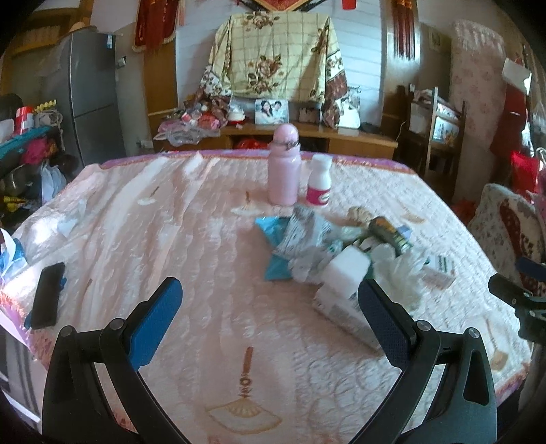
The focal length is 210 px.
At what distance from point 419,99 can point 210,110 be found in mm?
1540

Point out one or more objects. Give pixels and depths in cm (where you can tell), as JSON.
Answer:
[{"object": "black phone", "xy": [48, 295]}, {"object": "white carton", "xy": [345, 270], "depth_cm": 20.3}, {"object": "pink quilted cover", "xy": [205, 239], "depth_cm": 35.2}, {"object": "pink label", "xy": [318, 197], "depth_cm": 41.7}, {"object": "pink bottle", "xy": [284, 167], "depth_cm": 38.8}]

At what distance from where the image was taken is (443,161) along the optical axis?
3.792 feet

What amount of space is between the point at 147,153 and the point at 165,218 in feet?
5.824

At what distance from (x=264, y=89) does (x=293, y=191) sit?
4.261 ft

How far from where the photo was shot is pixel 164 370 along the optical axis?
0.558 feet

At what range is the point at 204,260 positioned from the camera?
31.2 centimetres

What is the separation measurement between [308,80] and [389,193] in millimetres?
1198

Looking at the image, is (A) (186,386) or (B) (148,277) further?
(B) (148,277)

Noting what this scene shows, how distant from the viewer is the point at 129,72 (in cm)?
124.8

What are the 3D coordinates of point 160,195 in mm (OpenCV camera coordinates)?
(-282, -71, 484)

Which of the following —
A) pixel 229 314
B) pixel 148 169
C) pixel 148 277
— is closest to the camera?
pixel 229 314

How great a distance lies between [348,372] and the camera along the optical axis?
17.3 centimetres

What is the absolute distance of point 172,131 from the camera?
124.9 cm

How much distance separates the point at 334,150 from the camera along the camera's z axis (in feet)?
4.464

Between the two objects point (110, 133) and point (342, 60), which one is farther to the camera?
point (110, 133)

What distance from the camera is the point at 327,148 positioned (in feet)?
4.484

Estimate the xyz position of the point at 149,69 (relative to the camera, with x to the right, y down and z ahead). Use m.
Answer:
(-1.071, -1.364, 1.253)
